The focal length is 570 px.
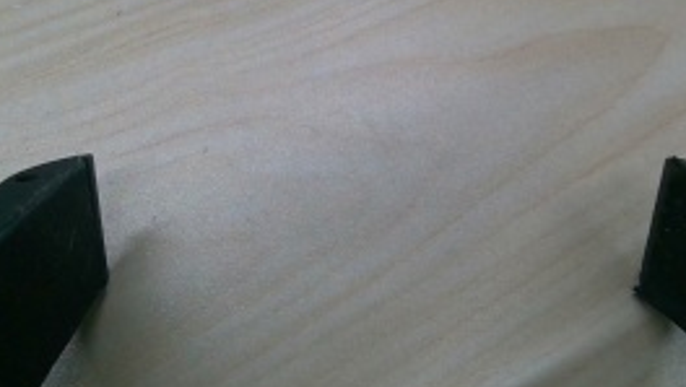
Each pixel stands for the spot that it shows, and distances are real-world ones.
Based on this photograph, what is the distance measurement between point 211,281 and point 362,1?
2.66 inches

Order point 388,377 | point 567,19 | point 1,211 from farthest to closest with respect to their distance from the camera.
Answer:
point 567,19 → point 388,377 → point 1,211

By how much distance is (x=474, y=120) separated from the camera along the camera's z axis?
11.1cm

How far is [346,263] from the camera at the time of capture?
0.10 m

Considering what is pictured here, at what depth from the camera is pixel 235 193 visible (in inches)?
4.12

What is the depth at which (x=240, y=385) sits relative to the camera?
9.3 cm

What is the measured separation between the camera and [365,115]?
0.11 meters

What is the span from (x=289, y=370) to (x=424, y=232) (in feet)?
0.11

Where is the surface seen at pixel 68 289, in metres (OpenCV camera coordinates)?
(-0.038, 0.013, 0.077)

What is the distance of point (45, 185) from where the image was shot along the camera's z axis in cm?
7.2

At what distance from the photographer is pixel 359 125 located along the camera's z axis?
0.362 ft

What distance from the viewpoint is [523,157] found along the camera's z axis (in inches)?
4.26

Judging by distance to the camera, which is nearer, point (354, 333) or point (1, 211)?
point (1, 211)

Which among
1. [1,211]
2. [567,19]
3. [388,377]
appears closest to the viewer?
[1,211]

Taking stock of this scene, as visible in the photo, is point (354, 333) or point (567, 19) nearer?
point (354, 333)

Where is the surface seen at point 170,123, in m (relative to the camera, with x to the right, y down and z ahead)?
(-0.034, -0.014, 0.110)

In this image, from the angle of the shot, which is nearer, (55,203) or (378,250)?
(55,203)

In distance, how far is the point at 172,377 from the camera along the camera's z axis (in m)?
0.09

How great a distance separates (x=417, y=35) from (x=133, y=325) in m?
0.08

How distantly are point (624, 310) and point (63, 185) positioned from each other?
0.297 ft

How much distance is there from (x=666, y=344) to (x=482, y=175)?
4.0 cm

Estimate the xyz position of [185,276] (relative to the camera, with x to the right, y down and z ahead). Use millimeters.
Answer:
(-28, 14, 99)

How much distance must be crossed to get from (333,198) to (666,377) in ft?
0.20
